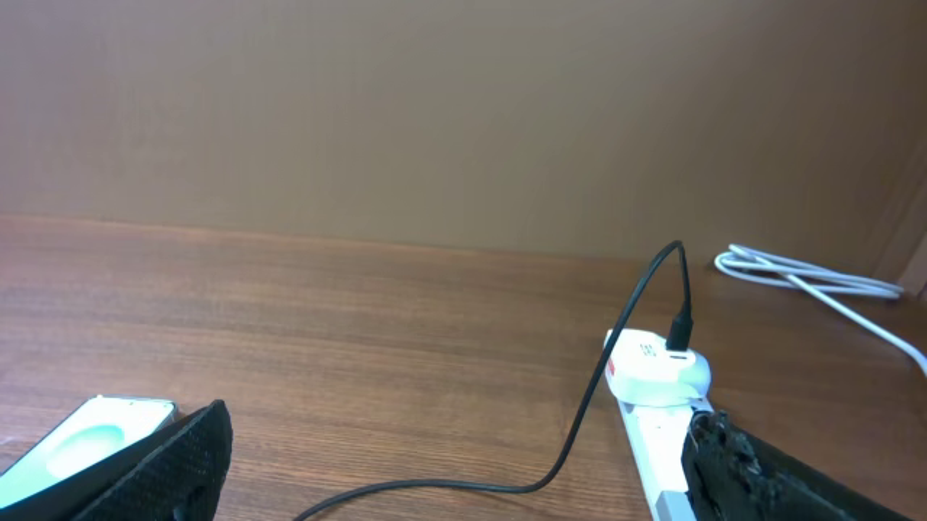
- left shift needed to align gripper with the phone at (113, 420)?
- Yes.
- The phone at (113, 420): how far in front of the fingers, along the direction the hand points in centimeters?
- About 17.2 cm.
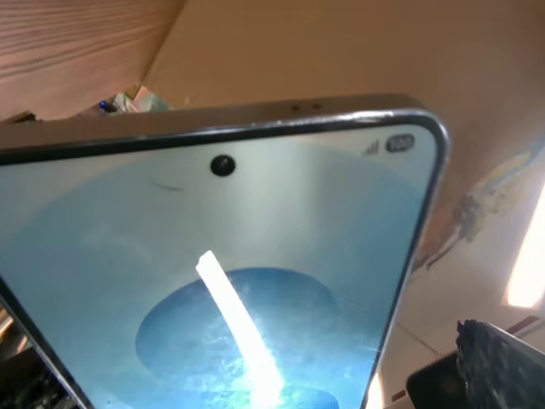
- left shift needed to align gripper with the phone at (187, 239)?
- Yes.
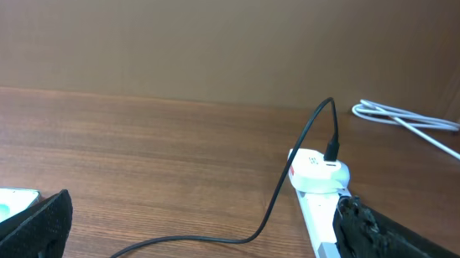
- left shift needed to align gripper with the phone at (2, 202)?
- Yes.
